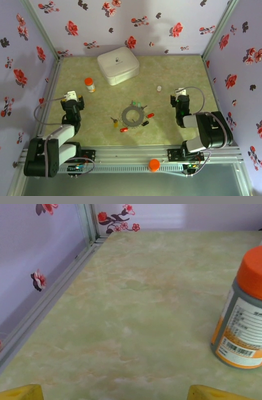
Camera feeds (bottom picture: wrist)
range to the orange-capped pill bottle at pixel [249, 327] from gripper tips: 13 cm
